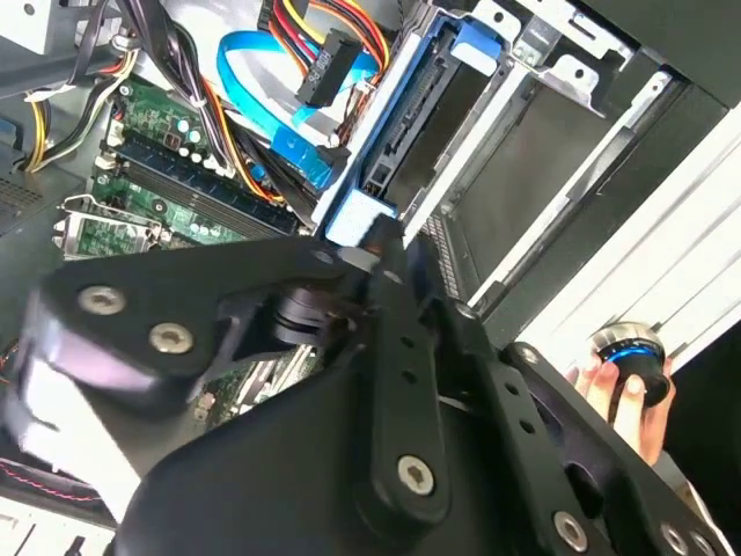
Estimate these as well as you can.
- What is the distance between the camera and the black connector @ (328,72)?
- I'd estimate 5.6 in.
